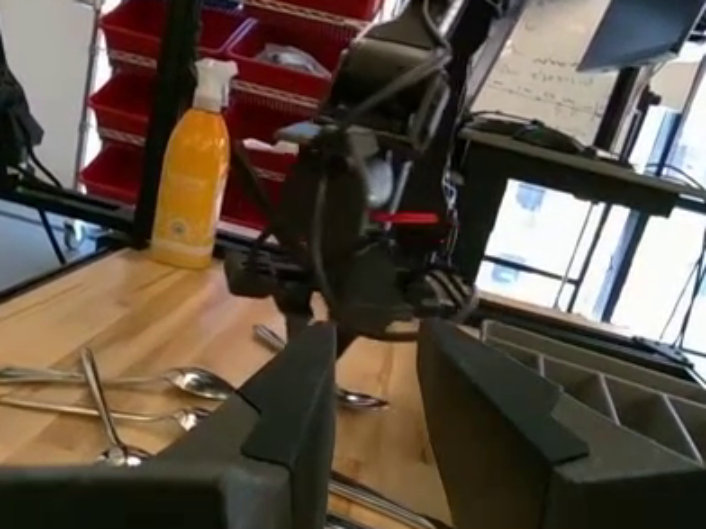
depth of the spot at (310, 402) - 2.8 in.
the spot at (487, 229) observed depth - 44.2 in.
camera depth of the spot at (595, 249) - 136.3 in.
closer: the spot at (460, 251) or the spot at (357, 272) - The spot at (357, 272).
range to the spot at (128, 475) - 1.4 in.
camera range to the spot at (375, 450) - 17.4 in.
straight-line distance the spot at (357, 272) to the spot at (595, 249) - 132.6 in.
